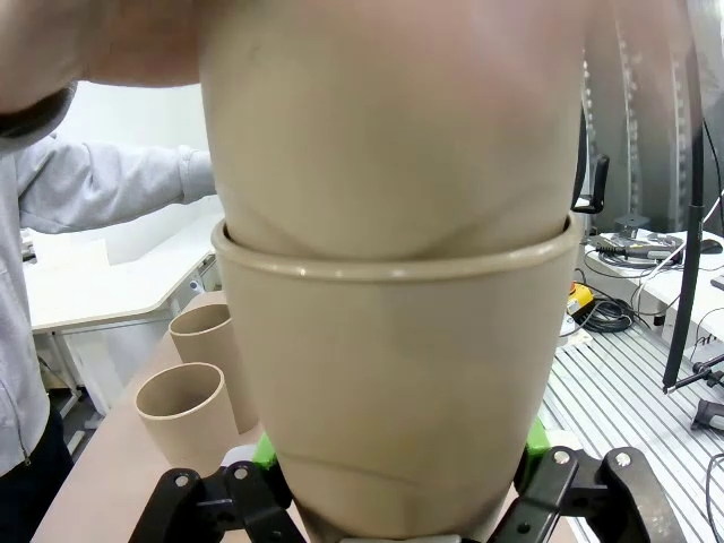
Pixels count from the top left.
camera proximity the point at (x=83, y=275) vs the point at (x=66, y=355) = the point at (x=83, y=275)
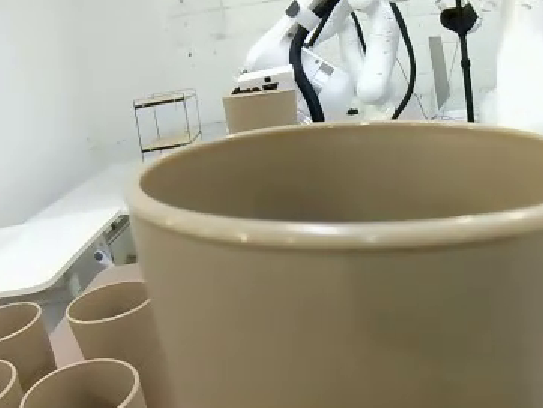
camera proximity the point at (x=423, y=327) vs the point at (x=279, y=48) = the point at (x=423, y=327)
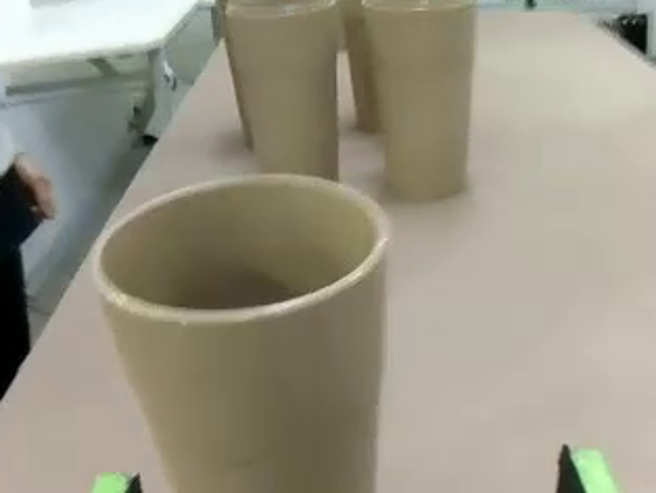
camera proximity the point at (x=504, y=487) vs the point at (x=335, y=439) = the point at (x=335, y=439)
